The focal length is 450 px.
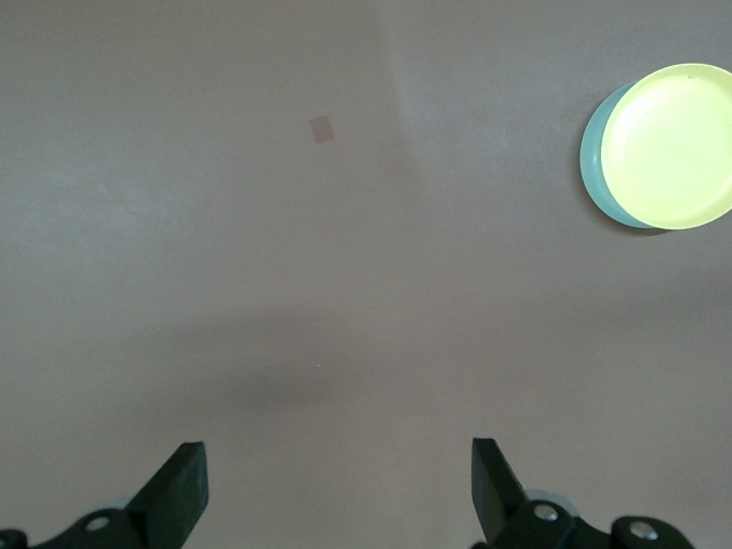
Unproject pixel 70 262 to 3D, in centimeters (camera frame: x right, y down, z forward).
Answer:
(-39.4, -1.6, 59.6)

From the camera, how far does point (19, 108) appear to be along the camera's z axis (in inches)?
22.56

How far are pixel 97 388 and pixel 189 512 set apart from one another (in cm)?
58.5

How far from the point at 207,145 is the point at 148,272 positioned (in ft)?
0.606

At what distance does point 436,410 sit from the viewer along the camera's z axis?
23.52 inches

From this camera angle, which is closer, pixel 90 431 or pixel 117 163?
pixel 117 163

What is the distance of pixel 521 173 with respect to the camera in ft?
1.814

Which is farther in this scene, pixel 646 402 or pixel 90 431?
pixel 90 431

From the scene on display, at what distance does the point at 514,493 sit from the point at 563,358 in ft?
1.701

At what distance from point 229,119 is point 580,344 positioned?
53.1 cm

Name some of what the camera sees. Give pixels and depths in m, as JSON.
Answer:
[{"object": "yellow plate", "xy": [673, 146], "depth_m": 0.520}]

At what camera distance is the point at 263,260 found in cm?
58.3

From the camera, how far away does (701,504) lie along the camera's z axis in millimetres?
596

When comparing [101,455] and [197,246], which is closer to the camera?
[197,246]

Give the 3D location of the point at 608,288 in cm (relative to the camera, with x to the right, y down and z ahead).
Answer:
(30.9, 1.8, 56.6)

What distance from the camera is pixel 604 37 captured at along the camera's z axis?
529 millimetres

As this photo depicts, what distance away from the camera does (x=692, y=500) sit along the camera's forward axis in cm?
59.5

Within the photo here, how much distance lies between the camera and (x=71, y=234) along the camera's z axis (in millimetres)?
592
